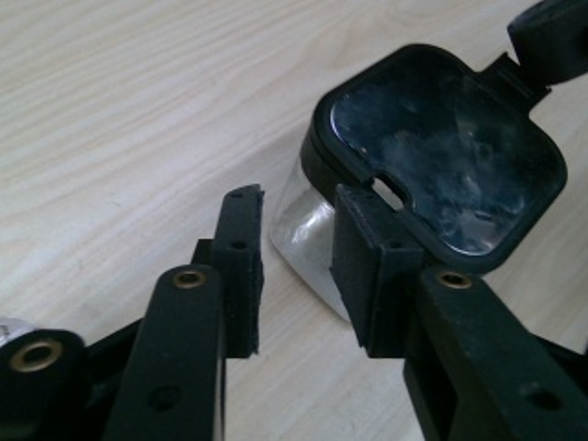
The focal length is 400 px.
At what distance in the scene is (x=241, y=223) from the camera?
0.287 ft

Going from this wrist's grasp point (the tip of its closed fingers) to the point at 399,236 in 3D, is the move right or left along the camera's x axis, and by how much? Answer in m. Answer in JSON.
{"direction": "right", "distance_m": 0.018}

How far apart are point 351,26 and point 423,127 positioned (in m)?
0.186

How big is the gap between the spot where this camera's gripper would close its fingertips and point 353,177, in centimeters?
2.2

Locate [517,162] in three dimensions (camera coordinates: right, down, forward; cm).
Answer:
(7.3, -1.9, 13.4)

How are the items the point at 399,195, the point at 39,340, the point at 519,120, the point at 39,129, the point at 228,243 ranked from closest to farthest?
the point at 39,340
the point at 228,243
the point at 399,195
the point at 519,120
the point at 39,129

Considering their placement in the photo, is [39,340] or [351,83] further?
[351,83]

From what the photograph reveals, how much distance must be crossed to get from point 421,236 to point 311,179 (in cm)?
4.0

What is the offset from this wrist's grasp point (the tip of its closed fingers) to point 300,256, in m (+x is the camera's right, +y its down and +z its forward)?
(-0.001, 0.014, 0.064)

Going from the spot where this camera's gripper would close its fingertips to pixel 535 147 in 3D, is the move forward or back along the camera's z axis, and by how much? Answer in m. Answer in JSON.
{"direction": "forward", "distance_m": 0.027}

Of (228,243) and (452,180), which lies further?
(452,180)

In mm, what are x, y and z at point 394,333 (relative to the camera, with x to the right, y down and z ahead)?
(20, 23, 83)

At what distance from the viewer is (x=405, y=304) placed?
80 mm

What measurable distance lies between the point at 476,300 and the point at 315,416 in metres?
0.123

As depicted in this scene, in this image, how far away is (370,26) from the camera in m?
0.287

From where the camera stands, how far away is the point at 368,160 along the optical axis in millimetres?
119

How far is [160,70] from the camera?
22.6cm

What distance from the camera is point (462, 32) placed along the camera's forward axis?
1.015ft

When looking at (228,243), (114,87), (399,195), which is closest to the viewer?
(228,243)

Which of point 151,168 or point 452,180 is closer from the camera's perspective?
point 452,180

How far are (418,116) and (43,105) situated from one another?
18.5 centimetres

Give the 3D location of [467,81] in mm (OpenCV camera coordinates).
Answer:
(62, -50, 146)

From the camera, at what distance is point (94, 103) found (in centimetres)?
20.7

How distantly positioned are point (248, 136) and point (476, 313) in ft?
0.577

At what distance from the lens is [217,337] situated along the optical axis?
61 millimetres

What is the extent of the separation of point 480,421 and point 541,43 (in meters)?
0.126

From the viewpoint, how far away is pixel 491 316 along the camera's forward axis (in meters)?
0.065
